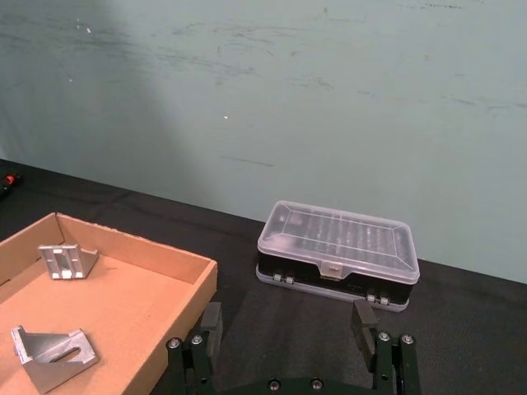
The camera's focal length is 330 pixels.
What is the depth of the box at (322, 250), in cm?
31.4
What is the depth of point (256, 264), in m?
0.372
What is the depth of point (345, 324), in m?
0.308
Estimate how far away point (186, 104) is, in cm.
70.2
